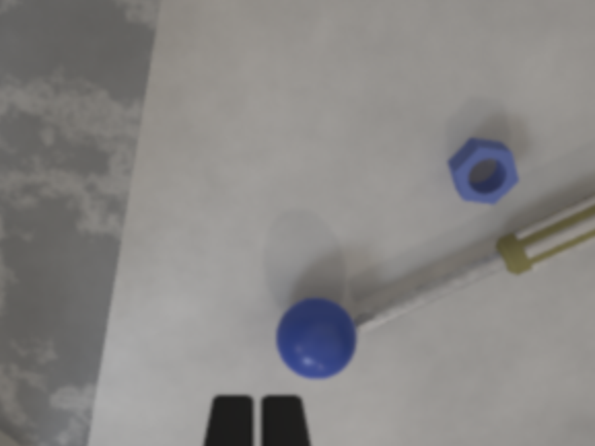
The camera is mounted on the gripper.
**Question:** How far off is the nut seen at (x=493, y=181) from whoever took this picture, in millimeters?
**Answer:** 315 millimeters

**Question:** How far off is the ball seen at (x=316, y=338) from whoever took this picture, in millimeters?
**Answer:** 311 millimeters

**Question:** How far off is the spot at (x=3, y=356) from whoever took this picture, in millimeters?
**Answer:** 349 millimeters

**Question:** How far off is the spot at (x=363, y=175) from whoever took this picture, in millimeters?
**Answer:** 316 millimeters

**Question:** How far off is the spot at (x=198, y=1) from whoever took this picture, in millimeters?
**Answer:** 277 millimeters

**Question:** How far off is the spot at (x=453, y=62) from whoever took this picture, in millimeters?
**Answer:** 295 millimeters

